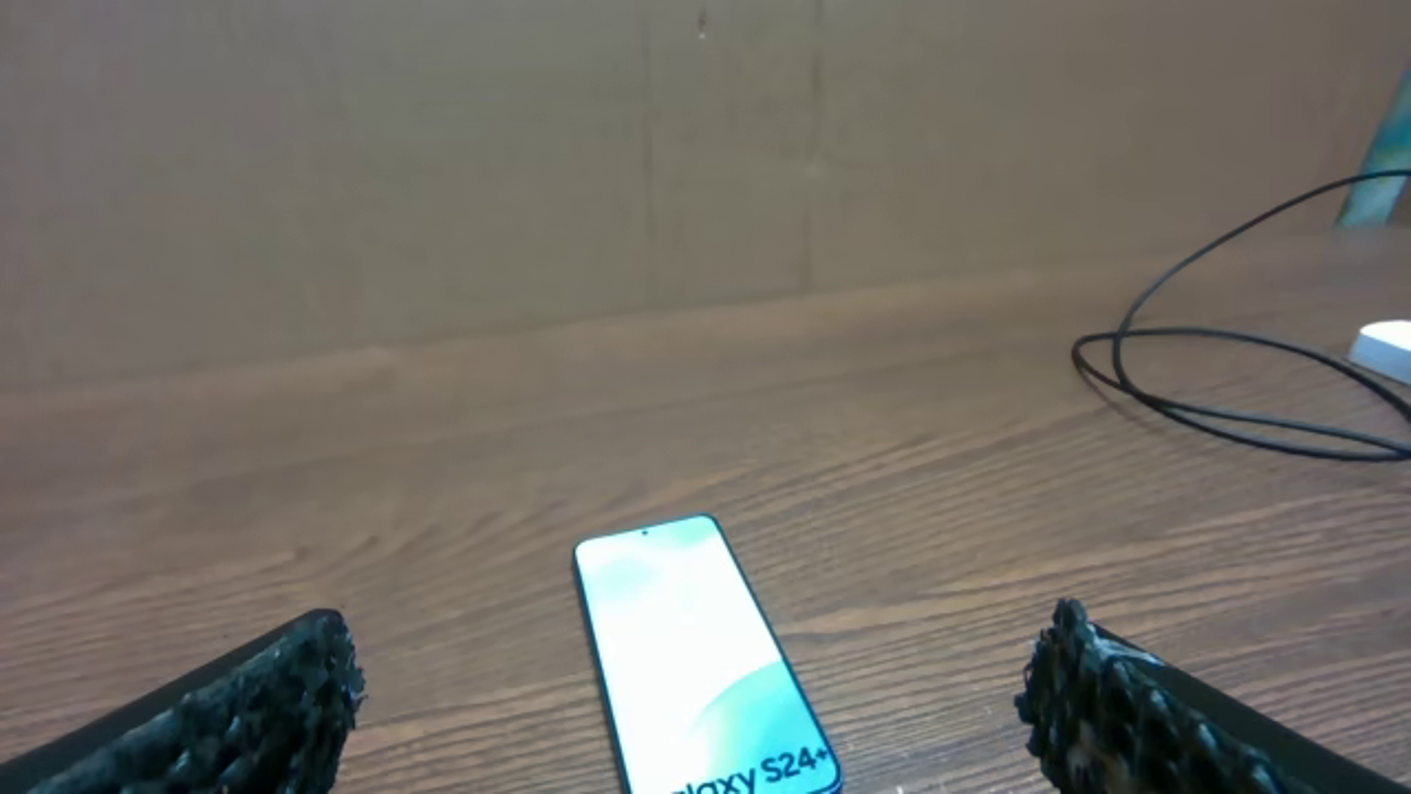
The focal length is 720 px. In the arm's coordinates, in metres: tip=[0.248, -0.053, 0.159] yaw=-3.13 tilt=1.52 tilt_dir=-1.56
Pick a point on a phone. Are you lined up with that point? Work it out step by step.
Phone: at (717, 731)
Going straight down, the gripper lands: below the image
Error right in the image ≈ 0.005 m
Error up in the image ≈ 0.106 m
Image right, in the arm's axes = (cos(yaw), sin(yaw)) = (cos(-3.13), sin(-3.13)) = (-1.000, -0.012)
Image up, in the arm's axes = (-sin(yaw), cos(yaw)) = (0.012, -1.000)
Move = error right * image right + error up * image up = 0.005 * (-1.000, -0.012) + 0.106 * (0.012, -1.000) = (-0.004, -0.106) m
Goal = tip + move = (0.248, -0.053) + (-0.004, -0.106) = (0.244, -0.159) m
Distance to move = sqrt((-0.004)^2 + (-0.106)^2) = 0.106 m
Lined up (within 0.02 m)? 0.106 >= 0.02, so no
